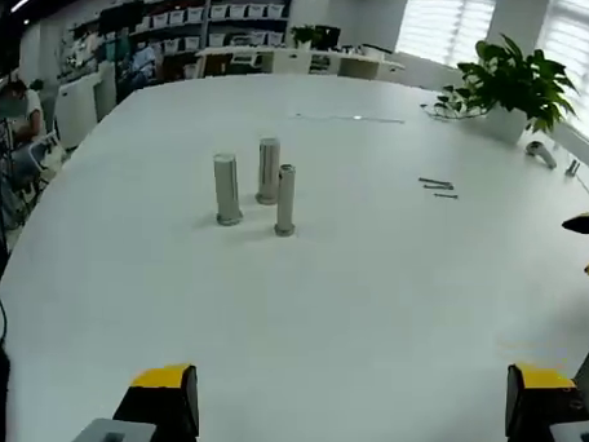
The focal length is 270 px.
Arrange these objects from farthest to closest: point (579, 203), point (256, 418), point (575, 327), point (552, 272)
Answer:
point (579, 203) > point (552, 272) > point (575, 327) > point (256, 418)

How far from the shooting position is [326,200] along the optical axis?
0.33 m

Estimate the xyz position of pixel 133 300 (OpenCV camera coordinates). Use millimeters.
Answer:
(-144, 63, 202)

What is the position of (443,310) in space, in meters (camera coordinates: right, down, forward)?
(0.123, 0.074, 0.195)

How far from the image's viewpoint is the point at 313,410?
13.7cm

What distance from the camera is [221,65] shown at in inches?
117.67

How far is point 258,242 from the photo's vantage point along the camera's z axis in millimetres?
265

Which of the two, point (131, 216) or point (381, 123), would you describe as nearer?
point (131, 216)

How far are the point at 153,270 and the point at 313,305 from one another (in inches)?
6.05

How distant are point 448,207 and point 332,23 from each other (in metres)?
5.35

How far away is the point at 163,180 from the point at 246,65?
3360 mm

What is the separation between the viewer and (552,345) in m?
0.15

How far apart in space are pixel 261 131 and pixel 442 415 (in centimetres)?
54.7

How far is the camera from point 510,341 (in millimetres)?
161

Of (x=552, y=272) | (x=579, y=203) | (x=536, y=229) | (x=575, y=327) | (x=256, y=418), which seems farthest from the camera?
(x=579, y=203)

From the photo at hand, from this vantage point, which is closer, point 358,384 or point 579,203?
point 358,384

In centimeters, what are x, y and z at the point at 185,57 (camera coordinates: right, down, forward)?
(-191.8, -268.6, 367.4)

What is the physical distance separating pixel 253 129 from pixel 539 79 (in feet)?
2.76

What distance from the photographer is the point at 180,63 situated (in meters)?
3.70

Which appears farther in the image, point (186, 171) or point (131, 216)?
point (186, 171)

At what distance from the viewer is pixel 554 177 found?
54.0 cm

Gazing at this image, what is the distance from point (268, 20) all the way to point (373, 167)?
495.1 cm

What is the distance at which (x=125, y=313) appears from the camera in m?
0.19
